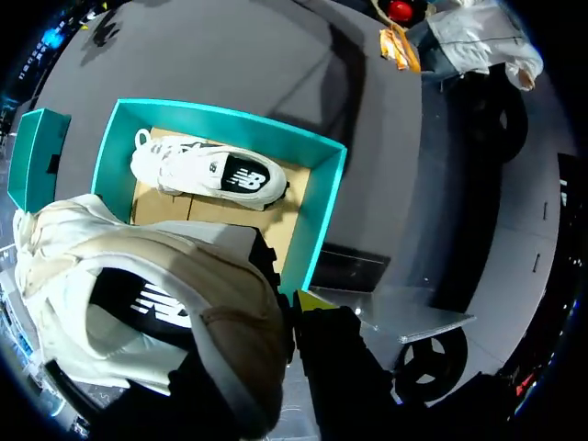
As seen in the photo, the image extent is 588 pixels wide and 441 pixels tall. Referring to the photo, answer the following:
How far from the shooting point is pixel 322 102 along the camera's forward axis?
1.200ft

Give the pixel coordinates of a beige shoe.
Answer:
[138, 293]

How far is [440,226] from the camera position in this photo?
1.410 metres

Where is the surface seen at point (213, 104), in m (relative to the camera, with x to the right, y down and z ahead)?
(-0.150, -0.237, 0.333)

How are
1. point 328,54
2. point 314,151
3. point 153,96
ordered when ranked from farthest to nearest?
point 328,54 → point 153,96 → point 314,151

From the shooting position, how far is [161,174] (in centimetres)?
25.4

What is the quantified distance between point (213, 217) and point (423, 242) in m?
1.705

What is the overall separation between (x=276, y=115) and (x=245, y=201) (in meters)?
0.203

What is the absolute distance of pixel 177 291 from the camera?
2.83 inches

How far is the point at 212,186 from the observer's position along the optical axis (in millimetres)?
252

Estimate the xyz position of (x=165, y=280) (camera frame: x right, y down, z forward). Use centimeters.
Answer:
(-5.4, 2.8, 7.2)

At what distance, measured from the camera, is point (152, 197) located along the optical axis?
0.329 metres

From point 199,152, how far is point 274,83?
9.41 inches

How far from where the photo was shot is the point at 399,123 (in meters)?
0.399

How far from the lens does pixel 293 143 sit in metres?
0.268

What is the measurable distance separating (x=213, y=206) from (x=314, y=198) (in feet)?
0.622

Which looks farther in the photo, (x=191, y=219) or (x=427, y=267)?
(x=427, y=267)

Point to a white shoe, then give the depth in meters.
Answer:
(207, 170), 0.248 meters

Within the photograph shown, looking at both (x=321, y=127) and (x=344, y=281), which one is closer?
(x=321, y=127)
